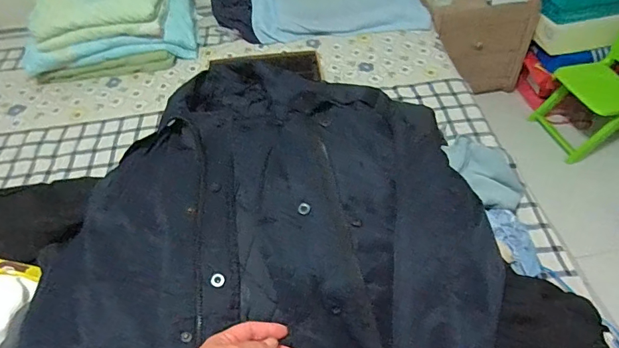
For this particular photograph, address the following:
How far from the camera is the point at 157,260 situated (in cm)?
53.3

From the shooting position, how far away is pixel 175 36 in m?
1.501

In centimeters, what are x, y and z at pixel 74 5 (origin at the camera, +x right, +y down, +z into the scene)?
(-79.5, -56.8, 148.9)

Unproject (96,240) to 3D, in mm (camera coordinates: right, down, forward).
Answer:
(-284, 90, 579)

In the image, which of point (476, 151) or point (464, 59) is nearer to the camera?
point (476, 151)

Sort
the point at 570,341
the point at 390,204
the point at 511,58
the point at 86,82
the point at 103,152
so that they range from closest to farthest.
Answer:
1. the point at 390,204
2. the point at 570,341
3. the point at 103,152
4. the point at 86,82
5. the point at 511,58

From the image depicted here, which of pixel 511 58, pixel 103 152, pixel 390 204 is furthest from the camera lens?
pixel 511 58

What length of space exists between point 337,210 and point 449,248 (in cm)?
15.2

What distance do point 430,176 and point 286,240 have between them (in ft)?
0.710

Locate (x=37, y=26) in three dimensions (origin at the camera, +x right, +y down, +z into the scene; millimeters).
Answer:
(-921, -500, 1496)

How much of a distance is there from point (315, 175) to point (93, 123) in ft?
3.553

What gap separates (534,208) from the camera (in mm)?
1036

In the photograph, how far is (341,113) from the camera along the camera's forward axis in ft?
2.103

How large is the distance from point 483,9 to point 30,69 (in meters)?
1.687

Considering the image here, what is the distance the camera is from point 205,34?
1.657 meters

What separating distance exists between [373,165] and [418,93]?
2.761 feet

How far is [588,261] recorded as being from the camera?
1.567m

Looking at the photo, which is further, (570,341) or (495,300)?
(570,341)

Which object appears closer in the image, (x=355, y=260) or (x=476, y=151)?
(x=355, y=260)

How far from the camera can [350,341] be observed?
0.487 meters

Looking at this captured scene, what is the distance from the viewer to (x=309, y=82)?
0.666 meters

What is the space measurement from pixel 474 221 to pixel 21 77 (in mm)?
1624

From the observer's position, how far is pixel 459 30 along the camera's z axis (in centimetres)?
171.6
